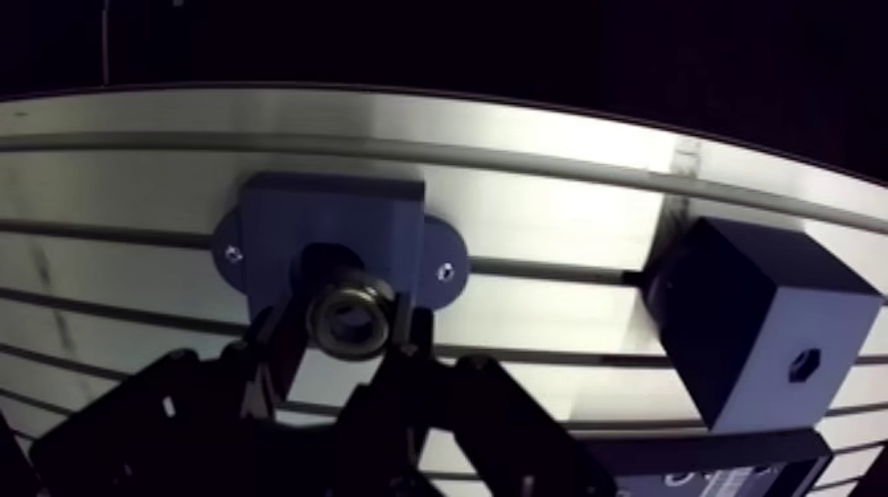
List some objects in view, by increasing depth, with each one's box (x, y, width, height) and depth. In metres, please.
- black electronic device: [646, 218, 237, 216]; 0.167 m
- black electronic device: [587, 428, 245, 69]; 0.267 m

